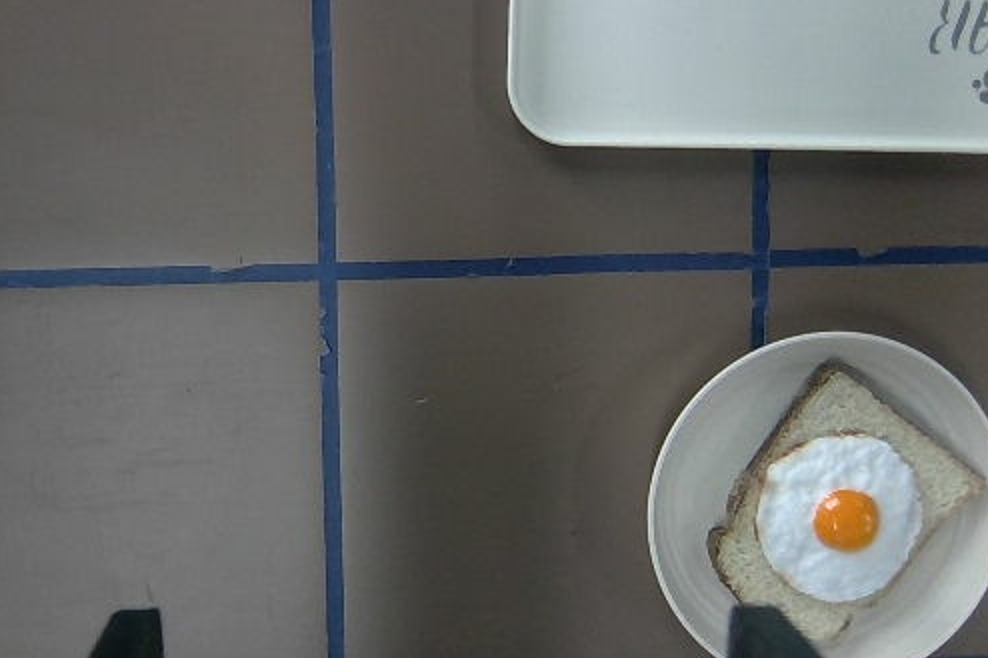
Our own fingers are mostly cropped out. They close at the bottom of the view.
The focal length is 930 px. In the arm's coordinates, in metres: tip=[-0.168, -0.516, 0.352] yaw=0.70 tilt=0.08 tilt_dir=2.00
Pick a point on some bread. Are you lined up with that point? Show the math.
Bread: pixel (837, 405)
Spot straight below the gripper: (379, 379)
Error right in the image ≈ 0.247 m
Error up in the image ≈ -0.017 m
Image right, in the arm's axes = (cos(yaw), sin(yaw)) = (cos(0.70), sin(0.70)) = (0.765, 0.644)
Image up, in the arm's axes = (-sin(yaw), cos(yaw)) = (-0.644, 0.765)
Move = error right * image right + error up * image up = 0.247 * (0.765, 0.644) + (-0.017) * (-0.644, 0.765) = (0.200, 0.146) m
New position = tip + move = (-0.168, -0.516) + (0.200, 0.146) = (0.032, -0.370) m
Length of the move = sqrt(0.200^2 + 0.146^2) = 0.248 m
Lined up (within 0.02 m)? 0.248 >= 0.02, so no
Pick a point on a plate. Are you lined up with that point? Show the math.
Plate: pixel (735, 411)
Spot straight below the gripper: (379, 379)
Error right in the image ≈ 0.198 m
Error up in the image ≈ -0.021 m
Image right, in the arm's axes = (cos(yaw), sin(yaw)) = (cos(0.70), sin(0.70)) = (0.765, 0.644)
Image up, in the arm's axes = (-sin(yaw), cos(yaw)) = (-0.644, 0.765)
Move = error right * image right + error up * image up = 0.198 * (0.765, 0.644) + (-0.021) * (-0.644, 0.765) = (0.165, 0.111) m
New position = tip + move = (-0.168, -0.516) + (0.165, 0.111) = (-0.003, -0.405) m
Length of the move = sqrt(0.165^2 + 0.111^2) = 0.199 m
Lined up (within 0.02 m)? 0.199 >= 0.02, so no
